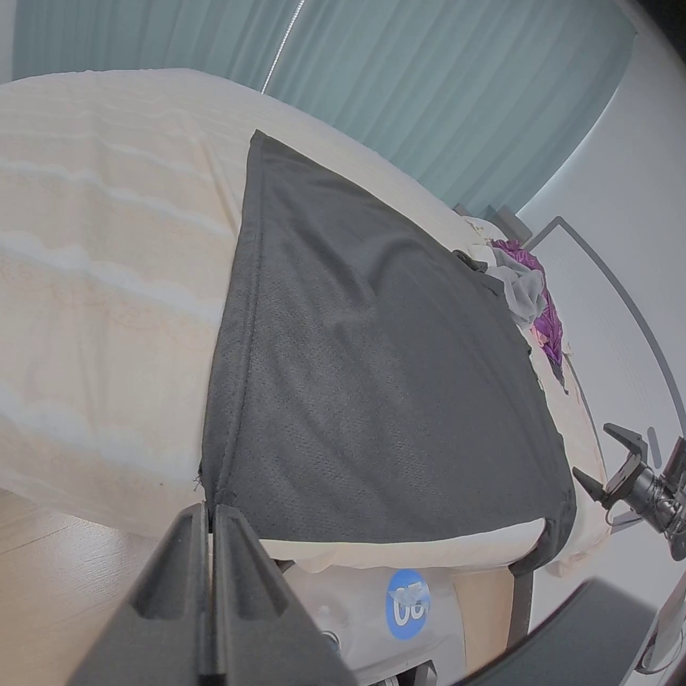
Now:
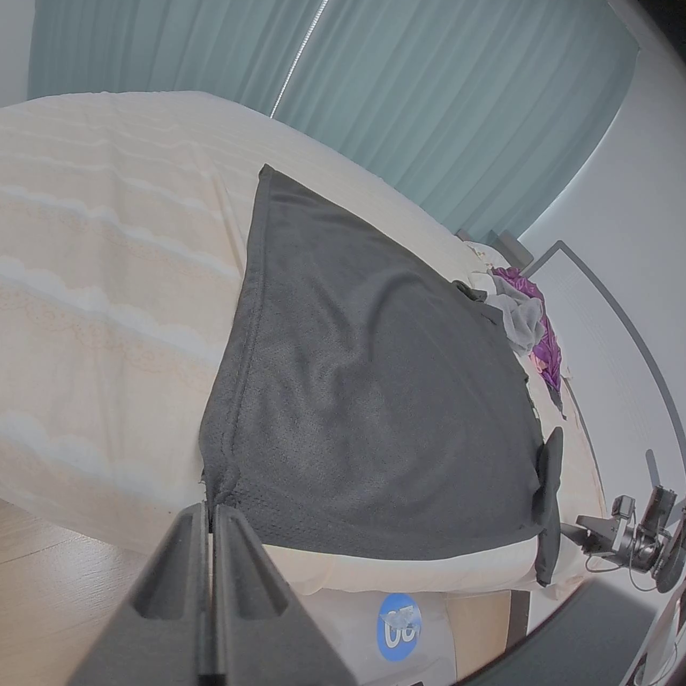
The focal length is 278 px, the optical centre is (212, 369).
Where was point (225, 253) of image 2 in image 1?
[216, 212]
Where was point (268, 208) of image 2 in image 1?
[262, 170]
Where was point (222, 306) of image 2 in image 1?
[214, 262]
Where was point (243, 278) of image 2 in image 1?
[238, 234]
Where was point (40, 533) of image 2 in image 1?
[40, 520]
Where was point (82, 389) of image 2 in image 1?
[60, 349]
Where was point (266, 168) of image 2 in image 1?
[257, 133]
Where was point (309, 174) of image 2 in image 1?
[302, 143]
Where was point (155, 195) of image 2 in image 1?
[141, 159]
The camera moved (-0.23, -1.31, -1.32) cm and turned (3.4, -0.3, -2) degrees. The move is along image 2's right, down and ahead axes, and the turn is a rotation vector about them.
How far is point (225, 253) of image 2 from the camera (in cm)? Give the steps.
Same point in image 1: (216, 212)
Lens distortion: too large to triangulate
Depth ≈ 20.5 cm
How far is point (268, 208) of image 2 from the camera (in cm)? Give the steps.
Same point in image 1: (262, 170)
Lens distortion: too large to triangulate
Depth ≈ 27.5 cm
